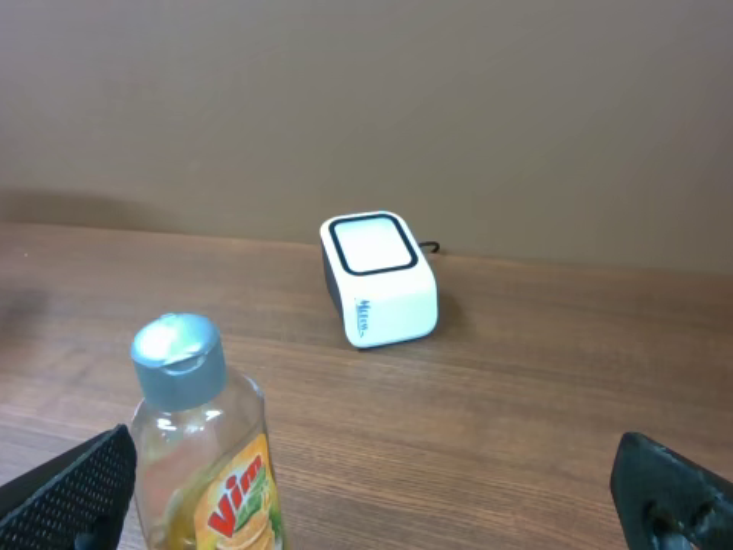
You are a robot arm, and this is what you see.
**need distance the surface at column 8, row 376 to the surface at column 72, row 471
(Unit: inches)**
17.8

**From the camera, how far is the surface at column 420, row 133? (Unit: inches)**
22.9

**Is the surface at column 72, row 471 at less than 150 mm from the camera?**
yes

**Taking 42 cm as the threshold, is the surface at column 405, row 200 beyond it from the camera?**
yes

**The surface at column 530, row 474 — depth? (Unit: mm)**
320

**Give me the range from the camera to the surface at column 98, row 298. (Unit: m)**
0.562

